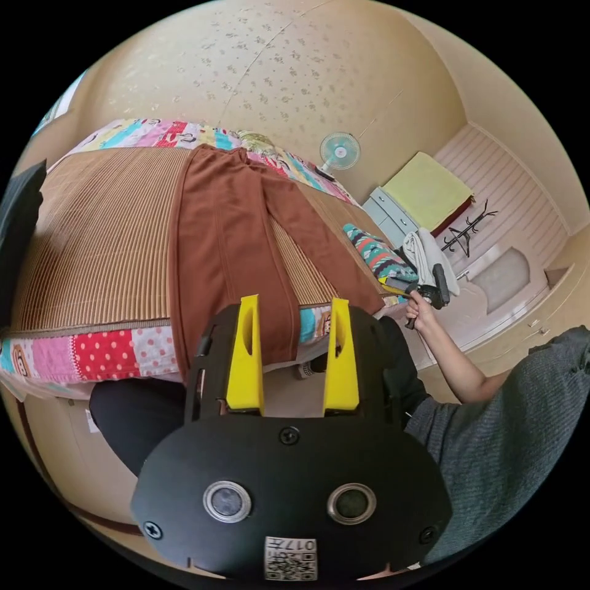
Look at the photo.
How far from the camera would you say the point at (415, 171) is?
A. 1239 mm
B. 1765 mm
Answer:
B.
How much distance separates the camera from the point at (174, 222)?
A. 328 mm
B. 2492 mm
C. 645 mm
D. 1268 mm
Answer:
A.
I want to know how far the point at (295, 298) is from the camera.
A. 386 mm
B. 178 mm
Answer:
A.
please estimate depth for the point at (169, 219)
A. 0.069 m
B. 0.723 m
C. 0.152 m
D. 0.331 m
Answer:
D.
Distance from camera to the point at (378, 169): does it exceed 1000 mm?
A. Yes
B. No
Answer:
A.
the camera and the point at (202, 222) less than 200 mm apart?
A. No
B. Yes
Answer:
A.
